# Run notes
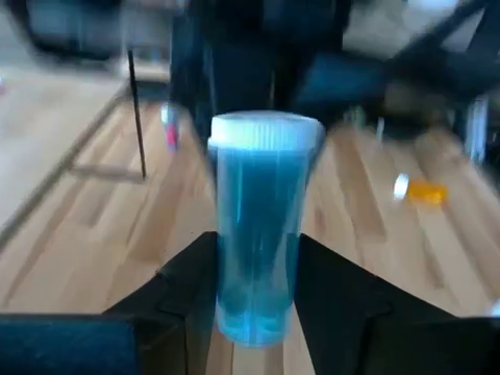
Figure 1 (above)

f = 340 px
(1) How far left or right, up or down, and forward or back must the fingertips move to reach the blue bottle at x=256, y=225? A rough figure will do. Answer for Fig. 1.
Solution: The hand-frame displacement from the fingertips to the blue bottle at x=256, y=225 is 3 millimetres to the left, 16 millimetres up and 16 millimetres back.
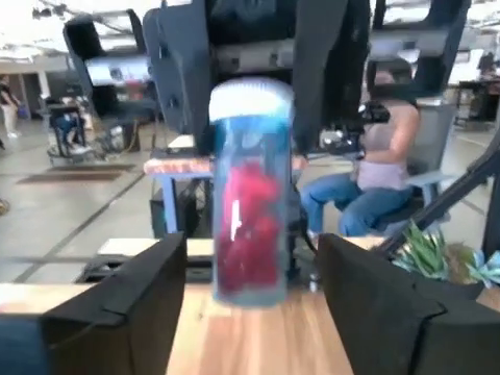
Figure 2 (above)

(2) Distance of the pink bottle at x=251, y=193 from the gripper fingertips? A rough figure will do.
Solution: The pink bottle at x=251, y=193 sits 20 millimetres from the gripper's fingertips.
